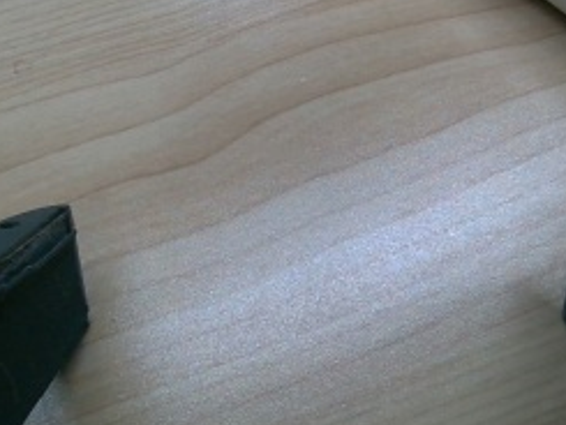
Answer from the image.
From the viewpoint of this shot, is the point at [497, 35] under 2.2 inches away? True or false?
False
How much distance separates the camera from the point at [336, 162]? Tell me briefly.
The distance from the camera to the point at [336, 162] is 4.4 inches.
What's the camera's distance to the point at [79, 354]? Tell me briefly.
The estimated depth of the point at [79, 354] from the camera is 3.7 inches.
